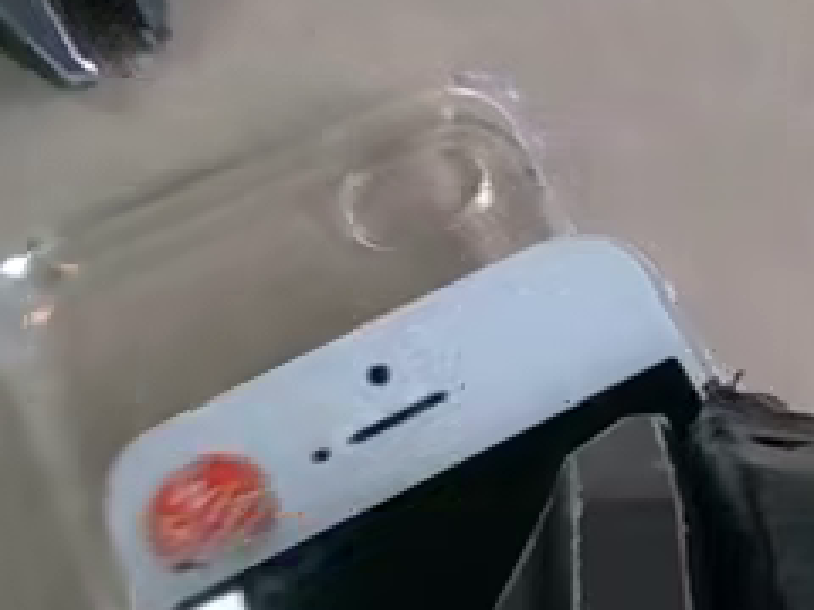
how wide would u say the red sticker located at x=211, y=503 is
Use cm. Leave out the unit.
1.2
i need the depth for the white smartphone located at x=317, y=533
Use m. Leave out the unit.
0.120
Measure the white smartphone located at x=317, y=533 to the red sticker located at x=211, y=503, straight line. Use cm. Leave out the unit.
1.0
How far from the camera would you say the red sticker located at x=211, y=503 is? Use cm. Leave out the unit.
12.1
